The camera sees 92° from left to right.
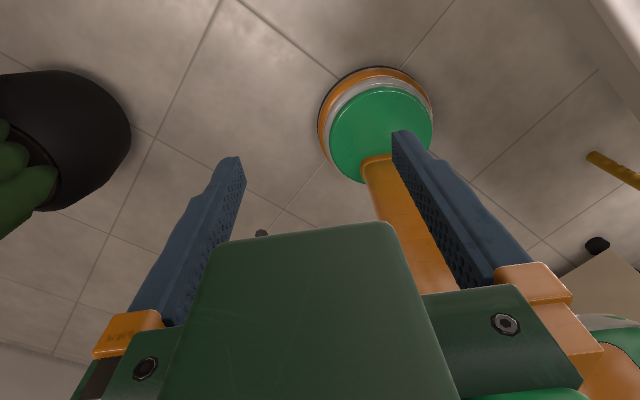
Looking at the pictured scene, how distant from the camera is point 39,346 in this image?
1944 millimetres

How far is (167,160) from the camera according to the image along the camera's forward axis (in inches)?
50.00

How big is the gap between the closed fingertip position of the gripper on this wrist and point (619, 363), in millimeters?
341

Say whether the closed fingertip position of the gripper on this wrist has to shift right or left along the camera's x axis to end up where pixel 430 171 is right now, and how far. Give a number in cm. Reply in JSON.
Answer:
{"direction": "right", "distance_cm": 4.5}

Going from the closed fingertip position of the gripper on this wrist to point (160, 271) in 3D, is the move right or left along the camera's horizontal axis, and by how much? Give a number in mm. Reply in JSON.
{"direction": "left", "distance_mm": 48}

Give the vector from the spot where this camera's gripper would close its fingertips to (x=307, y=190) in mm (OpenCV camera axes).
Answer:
(-54, -20, 1208)

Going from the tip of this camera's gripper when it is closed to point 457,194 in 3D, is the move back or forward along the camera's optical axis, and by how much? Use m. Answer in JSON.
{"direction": "back", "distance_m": 0.061}

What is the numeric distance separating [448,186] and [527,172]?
5.036 ft

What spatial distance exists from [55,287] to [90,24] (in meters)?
1.408

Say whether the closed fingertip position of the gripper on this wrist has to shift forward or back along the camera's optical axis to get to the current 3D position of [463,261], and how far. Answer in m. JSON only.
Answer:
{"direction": "back", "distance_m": 0.079}

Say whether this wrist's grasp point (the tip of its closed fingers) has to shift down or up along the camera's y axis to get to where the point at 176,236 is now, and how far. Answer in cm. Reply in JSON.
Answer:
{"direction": "down", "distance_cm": 3.6}

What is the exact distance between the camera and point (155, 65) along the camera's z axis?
107.0 cm

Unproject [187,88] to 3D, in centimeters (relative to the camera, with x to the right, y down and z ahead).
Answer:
(-48.1, -40.4, 111.6)

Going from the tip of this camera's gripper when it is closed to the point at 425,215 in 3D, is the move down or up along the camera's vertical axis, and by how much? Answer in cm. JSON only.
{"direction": "down", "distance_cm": 2.9}

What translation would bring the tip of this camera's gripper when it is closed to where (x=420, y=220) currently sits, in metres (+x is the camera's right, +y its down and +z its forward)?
(0.250, 0.073, 0.592)

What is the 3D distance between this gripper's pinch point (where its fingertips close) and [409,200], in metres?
0.711

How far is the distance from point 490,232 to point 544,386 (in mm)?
48

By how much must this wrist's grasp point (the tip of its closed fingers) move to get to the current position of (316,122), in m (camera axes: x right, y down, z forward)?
(-0.012, -0.280, 1.037)

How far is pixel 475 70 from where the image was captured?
1118 millimetres

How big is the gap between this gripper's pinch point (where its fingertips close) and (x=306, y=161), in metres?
1.139
